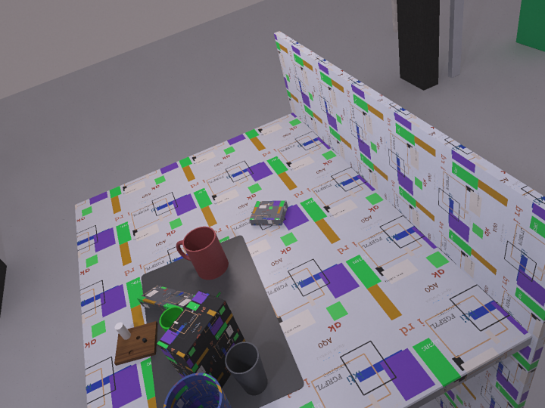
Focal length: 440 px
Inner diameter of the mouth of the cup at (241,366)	5.5 cm
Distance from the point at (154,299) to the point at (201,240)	17.0 cm
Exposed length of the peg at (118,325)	3.9 cm
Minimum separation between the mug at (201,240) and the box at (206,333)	16.1 cm
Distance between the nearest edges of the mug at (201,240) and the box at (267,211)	11.3 cm
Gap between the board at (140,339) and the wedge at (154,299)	2.8 cm
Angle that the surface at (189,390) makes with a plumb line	3 deg
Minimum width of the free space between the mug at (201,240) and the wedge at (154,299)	4.5 cm
